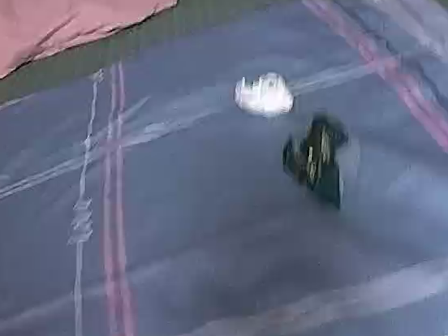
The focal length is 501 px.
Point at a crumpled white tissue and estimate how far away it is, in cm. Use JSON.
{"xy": [264, 92], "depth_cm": 52.9}
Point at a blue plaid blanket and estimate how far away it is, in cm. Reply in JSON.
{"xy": [173, 253], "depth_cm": 42.8}
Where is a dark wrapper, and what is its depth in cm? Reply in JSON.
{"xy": [317, 157], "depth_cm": 40.7}
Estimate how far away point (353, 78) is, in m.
0.556
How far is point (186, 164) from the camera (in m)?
0.518
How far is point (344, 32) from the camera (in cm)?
64.8
